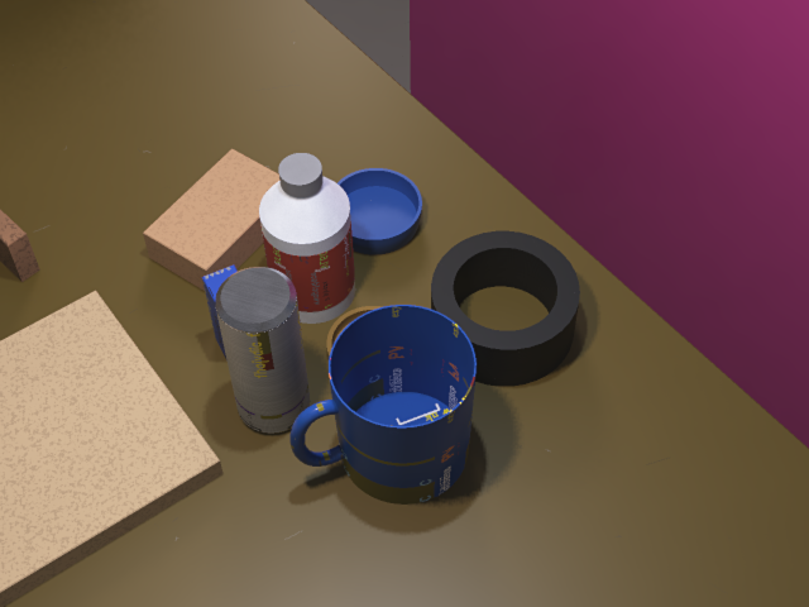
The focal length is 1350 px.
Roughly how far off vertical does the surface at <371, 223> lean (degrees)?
90°
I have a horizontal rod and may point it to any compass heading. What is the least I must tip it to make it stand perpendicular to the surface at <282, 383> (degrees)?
0°
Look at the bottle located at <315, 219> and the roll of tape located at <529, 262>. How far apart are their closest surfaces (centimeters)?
6.2 cm
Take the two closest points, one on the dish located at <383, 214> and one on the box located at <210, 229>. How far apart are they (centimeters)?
2.8 cm
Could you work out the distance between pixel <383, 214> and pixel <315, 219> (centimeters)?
14.5 cm
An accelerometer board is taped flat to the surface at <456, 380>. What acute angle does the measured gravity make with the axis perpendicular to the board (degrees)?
89°
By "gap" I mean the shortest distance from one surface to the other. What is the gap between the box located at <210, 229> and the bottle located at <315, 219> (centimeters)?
2.8 cm
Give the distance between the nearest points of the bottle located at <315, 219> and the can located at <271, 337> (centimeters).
4.9 cm
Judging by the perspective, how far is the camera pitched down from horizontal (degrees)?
54°
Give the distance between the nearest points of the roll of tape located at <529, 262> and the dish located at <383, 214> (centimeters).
5.1 cm
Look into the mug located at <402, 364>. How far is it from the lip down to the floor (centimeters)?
10.3 cm
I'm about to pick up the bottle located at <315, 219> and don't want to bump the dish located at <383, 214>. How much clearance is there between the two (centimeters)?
1.2 cm
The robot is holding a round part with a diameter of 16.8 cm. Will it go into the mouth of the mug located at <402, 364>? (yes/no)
no
